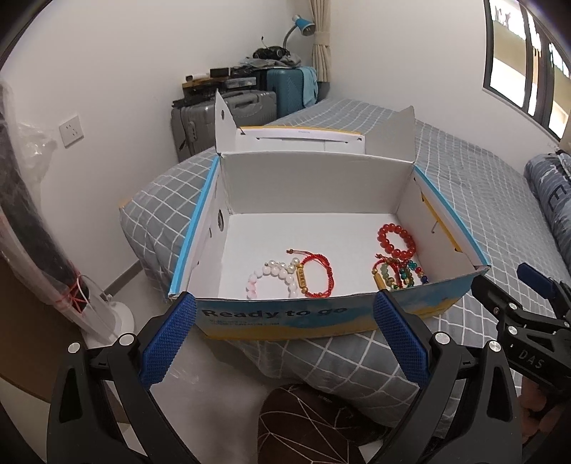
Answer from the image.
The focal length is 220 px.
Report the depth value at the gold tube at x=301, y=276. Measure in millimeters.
Close to 299 mm.
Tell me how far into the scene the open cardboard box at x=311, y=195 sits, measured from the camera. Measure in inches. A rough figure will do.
That's 15 in.
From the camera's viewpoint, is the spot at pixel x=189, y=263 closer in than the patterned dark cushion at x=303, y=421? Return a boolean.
true
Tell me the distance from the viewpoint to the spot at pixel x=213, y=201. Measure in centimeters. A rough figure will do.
That's 27 cm.
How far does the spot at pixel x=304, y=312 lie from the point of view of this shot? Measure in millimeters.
It's roughly 176 mm from the lens.
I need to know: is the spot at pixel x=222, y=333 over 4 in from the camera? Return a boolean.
true
